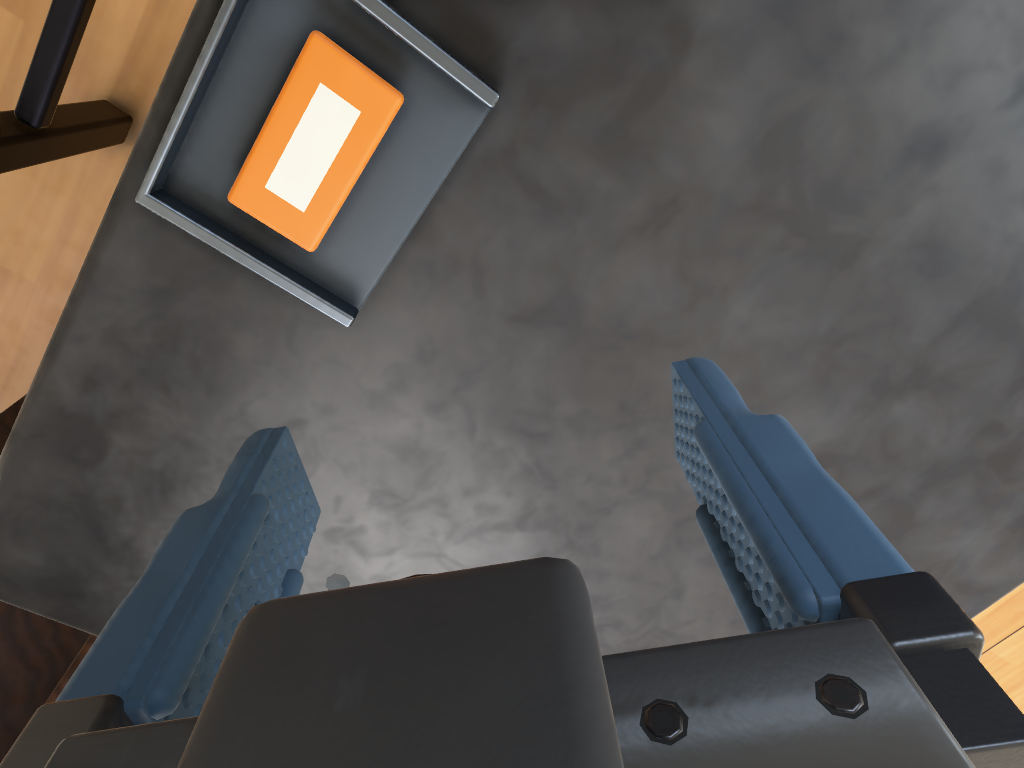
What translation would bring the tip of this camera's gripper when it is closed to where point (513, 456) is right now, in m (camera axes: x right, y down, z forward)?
(0.007, 0.034, 0.256)

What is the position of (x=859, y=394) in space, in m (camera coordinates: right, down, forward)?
(0.228, 0.007, 0.404)

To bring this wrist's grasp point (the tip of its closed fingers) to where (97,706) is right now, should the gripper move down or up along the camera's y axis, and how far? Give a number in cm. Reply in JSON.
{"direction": "down", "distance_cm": 3.0}

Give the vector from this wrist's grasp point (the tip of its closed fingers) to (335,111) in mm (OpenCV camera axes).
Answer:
(-76, -142, 130)

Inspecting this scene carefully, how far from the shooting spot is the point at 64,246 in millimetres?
1038

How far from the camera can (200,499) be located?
0.42 metres

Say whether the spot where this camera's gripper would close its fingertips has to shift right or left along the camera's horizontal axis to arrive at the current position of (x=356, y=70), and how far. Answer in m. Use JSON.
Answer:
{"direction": "left", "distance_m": 0.064}

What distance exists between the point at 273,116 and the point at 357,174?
44 mm

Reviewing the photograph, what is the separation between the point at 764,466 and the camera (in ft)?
0.36

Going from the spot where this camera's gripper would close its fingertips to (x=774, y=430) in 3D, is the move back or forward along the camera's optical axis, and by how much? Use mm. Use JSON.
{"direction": "back", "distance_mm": 41}

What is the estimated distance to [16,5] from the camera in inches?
34.51

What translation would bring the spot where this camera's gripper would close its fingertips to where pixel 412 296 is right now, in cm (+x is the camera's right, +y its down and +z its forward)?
(-5.1, -6.5, 20.0)

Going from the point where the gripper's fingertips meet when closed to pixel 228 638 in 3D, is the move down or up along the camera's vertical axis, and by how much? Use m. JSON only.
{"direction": "down", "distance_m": 0.031}

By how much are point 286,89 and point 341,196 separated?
0.05 m

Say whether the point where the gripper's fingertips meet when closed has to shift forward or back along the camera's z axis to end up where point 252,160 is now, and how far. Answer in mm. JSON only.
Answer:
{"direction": "forward", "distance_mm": 138}

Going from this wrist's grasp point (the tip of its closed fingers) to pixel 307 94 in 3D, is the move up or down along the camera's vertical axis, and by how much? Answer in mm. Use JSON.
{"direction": "up", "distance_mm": 148}

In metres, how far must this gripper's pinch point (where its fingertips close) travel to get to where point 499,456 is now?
0.26

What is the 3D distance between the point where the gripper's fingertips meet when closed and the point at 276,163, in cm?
21.3

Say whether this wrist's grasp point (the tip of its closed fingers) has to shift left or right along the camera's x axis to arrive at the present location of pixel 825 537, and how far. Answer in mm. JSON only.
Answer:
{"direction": "right", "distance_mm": 53}

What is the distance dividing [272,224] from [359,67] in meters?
0.09
